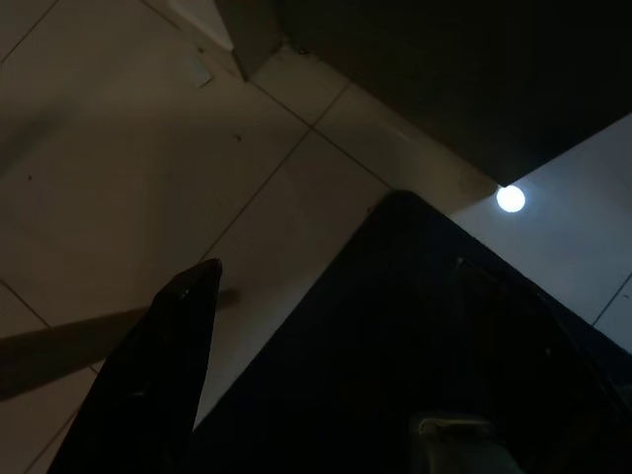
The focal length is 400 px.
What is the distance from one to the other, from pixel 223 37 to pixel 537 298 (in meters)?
0.591

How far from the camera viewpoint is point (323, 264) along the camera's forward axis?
24.06 inches

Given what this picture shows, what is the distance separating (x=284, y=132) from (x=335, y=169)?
0.105 meters

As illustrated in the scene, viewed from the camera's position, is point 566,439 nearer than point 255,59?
Yes

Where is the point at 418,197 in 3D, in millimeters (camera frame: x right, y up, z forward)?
(150, 58, 614)

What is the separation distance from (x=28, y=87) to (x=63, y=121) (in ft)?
0.349

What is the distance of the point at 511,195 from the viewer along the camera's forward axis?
60.5 cm

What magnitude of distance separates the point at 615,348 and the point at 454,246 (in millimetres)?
260

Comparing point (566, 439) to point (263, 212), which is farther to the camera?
point (263, 212)

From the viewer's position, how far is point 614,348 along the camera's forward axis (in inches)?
22.07

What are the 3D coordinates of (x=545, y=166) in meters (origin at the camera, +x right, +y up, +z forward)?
(0.344, 0.106, 0.609)

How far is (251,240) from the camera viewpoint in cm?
63.2

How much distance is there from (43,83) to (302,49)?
550 millimetres

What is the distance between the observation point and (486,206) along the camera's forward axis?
1.984 feet

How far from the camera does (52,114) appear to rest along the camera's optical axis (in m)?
0.806

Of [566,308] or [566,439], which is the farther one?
[566,308]

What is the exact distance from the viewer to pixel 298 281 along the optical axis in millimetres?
611

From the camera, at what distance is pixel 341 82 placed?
657 mm

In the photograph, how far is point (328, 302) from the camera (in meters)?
0.596

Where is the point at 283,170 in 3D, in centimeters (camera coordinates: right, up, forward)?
(-5.7, 10.5, 64.6)

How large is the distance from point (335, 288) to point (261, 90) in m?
0.353
